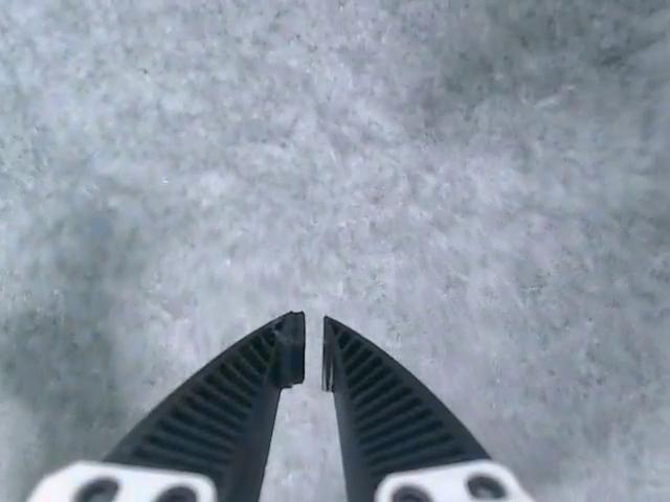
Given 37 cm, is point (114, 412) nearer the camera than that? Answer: Yes
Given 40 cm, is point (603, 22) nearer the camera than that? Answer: Yes
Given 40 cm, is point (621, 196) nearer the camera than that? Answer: Yes
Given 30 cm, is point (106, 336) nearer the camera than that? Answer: Yes
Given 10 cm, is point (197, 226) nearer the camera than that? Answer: No
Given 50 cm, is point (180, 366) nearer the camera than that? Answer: Yes
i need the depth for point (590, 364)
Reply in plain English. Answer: Point (590, 364) lies at roughly 23.2 cm from the camera.
